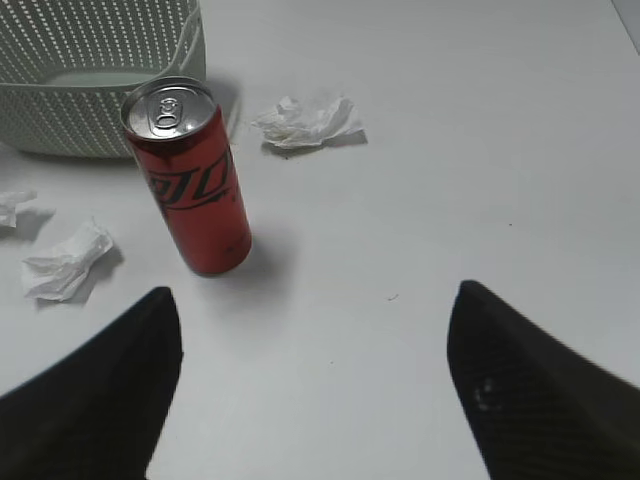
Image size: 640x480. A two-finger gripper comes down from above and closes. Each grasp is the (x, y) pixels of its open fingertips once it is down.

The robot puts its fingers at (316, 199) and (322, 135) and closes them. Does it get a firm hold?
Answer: No

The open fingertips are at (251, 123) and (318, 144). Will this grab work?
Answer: No

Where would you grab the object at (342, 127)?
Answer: [[309, 110], [321, 148]]

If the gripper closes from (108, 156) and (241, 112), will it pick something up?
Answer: Yes

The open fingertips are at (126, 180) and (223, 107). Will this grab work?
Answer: Yes

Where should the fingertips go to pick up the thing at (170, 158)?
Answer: [[118, 163], [242, 126]]

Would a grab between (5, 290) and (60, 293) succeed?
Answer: No

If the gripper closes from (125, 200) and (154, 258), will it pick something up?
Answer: No

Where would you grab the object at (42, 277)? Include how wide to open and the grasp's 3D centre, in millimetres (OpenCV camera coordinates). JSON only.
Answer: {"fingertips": [[12, 288], [127, 235]], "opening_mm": 90, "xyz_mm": [-197, 31, 389]}

